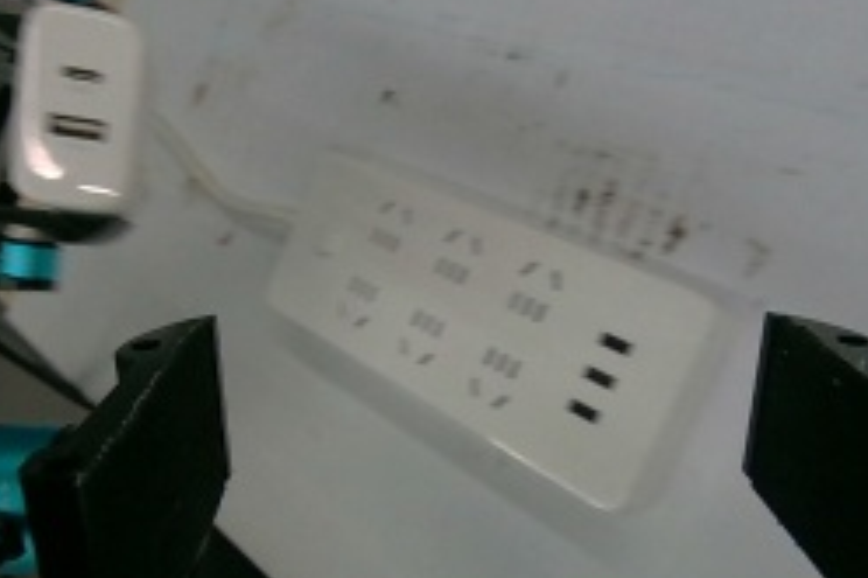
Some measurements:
Tell me how long the white UGREEN charger at pixel (78,92) is, end to end. (Unit: metres) Return JSON.
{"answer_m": 0.047}
To grasp the power strip at pixel (551,345), what opening width is needed? (Unit: metres) Return JSON.
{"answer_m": 0.085}
Could you check which is nearer to the camera, the power strip at pixel (551,345) or the white UGREEN charger at pixel (78,92)? Return JSON.
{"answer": "white UGREEN charger"}
Tell me if the white UGREEN charger at pixel (78,92) would slide into a 0.04 meters opening without touching the sides. Return JSON.
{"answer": true}
distance from the power strip at pixel (551,345) to the white UGREEN charger at pixel (78,92)? (Unit: metres) Return JSON.
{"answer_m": 0.188}
